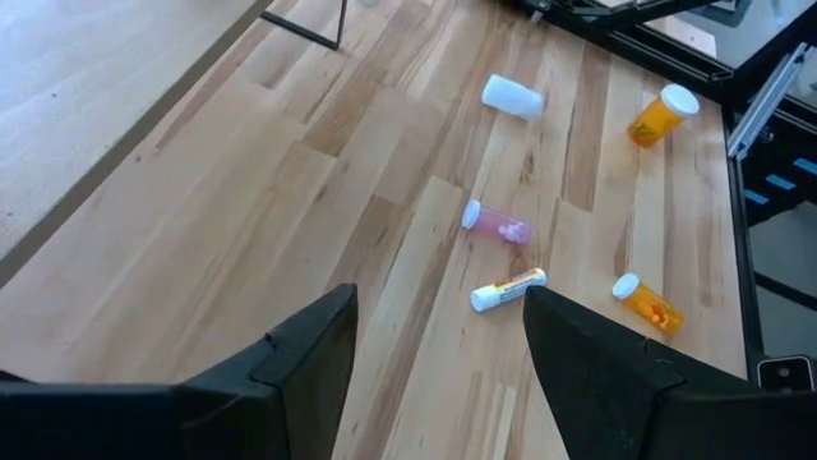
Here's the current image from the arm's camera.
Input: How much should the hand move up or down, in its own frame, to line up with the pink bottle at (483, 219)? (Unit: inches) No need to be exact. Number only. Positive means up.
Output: -3
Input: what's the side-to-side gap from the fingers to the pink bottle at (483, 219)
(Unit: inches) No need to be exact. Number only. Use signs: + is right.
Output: 2
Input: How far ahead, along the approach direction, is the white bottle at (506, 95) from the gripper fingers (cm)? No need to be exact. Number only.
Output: 39
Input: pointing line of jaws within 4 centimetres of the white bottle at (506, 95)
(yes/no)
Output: no
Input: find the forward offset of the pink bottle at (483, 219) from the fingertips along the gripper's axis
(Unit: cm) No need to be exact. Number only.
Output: 28
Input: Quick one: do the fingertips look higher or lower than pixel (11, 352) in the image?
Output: higher
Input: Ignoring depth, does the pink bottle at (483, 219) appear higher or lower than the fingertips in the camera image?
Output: higher
